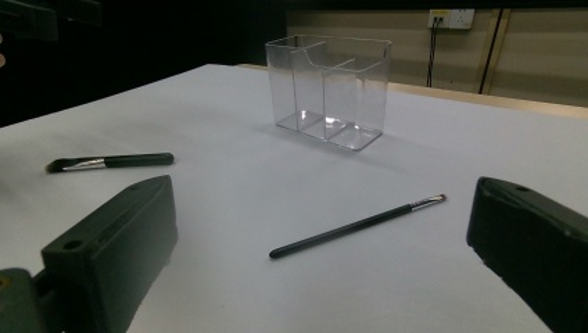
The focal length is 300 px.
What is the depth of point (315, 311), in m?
0.172
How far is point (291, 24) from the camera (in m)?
1.695
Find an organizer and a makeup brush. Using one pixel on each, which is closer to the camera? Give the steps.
Organizer: pixel (329, 71), depth ≈ 29.1 cm
Makeup brush: pixel (82, 163), depth ≈ 32.7 cm
Compare the depths: 29.1 < 32.7
Closer: organizer
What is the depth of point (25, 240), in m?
0.240
